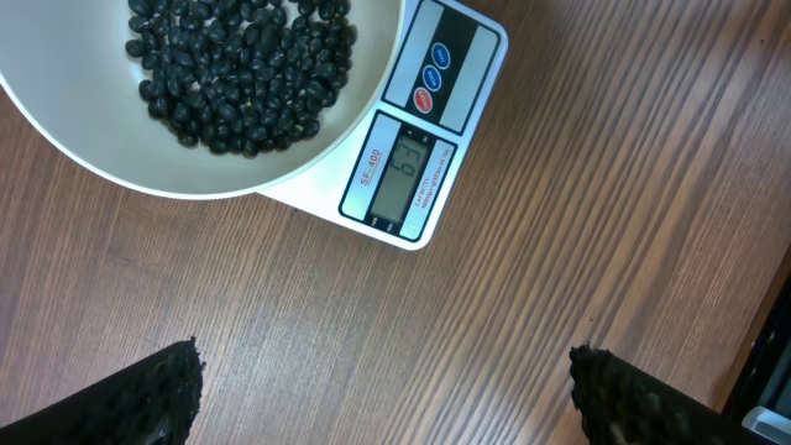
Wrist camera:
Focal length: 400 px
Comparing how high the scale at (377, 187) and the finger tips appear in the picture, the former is higher.
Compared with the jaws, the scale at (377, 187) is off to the left.
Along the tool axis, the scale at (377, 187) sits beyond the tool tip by 6.5 inches.
